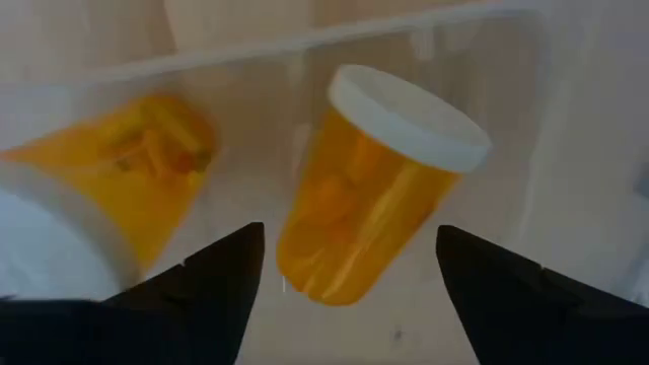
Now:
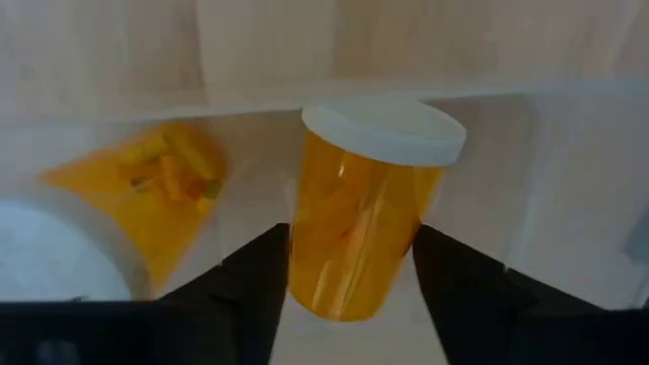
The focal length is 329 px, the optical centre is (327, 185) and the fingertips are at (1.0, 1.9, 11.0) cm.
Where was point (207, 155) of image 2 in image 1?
[193, 126]
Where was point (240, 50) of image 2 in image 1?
out of view
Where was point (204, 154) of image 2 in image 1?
[190, 125]
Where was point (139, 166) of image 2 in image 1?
[120, 143]
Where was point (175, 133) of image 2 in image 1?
[157, 104]
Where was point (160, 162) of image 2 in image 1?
[143, 137]
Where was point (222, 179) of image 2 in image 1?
[212, 153]
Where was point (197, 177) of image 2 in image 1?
[183, 152]
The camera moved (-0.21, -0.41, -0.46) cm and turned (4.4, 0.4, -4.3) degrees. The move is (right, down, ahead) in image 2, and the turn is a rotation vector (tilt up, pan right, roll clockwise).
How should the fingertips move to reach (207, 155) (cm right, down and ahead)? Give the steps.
Match in image 1: (193, 126)
Lens distortion: small
Corrected for the turn = (193, 126) rotated by (-4.4, -0.4, 4.3) degrees = (196, 142)
Parallax in y = 142 − 155 = -13 px
Pixels from centre = 142 − 185 = -43 px
Depth = (focal length × move down − pixels from centre × move ahead) / parallax = (329 × (-0.41) − (-43) × (-0.46)) / (-13) = (-134.89 − 19.78) / (-13) = -154.67 / (-13) = 11.9 cm
Right of the camera = (x − centre x) × depth / focal length = (207 − 327) × 11.9 / 329 = -4.3 cm
Down from the camera = (y − centre y) × depth / focal length = (155 − 185) × 11.9 / 329 = -1.1 cm
Offset = (right, down, depth) − fingertips = (-4.3, -1.1, 11.9) − (1.0, 1.9, 11.0) = (-5.3, -3.0, 0.9) cm
Between the fingers? no
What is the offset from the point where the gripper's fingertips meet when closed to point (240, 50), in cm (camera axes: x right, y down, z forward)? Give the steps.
Match in image 1: out of view, so can't triangulate
Estimated depth ≈ 10.8 cm
Right of the camera = (x − centre x) × depth / focal length = (240 − 327) × 10.8 / 329 = -2.9 cm
Down from the camera = (y − centre y) × depth / focal length = (50 − 185) × 10.8 / 329 = -4.4 cm
Offset = (right, down, depth) − fingertips = (-2.9, -4.4, 10.8) − (1.0, 1.9, 11.0) = (-3.9, -6.3, -0.2) cm
Between the fingers? no
